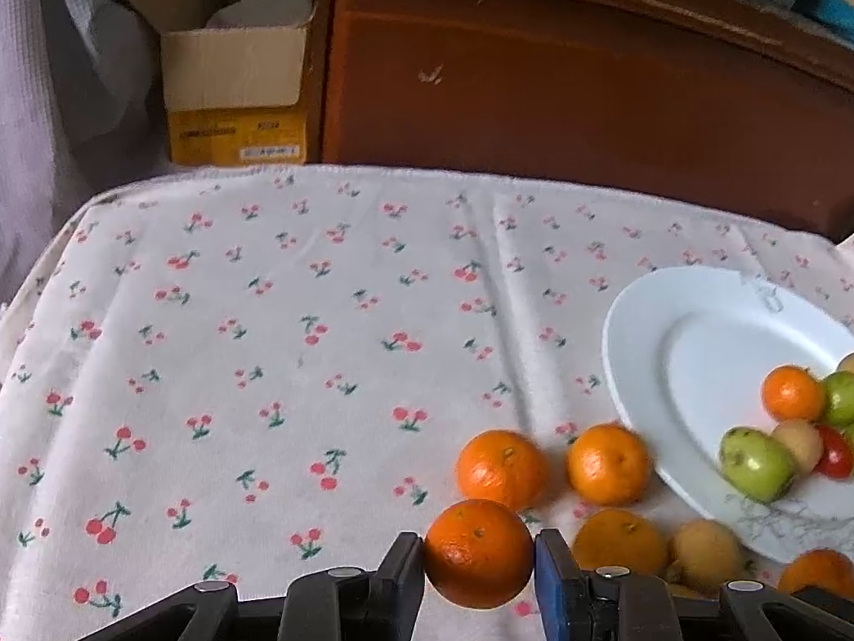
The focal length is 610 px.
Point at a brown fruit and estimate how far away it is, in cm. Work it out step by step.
Location: (612, 536)
Edges: (575, 537), (666, 545)
Size in the image = √((666 - 575)² + (545 - 537)²) = 91 px
Physical size ≈ 3.2 cm
Distance from the camera = focal length × physical size / size in the image = 610 × 3.2 / 91 = 21.5 cm
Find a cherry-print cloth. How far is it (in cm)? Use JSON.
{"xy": [248, 374], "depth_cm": 24.5}
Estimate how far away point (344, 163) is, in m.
0.368
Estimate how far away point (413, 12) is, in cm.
29.8
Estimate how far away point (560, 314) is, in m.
0.309
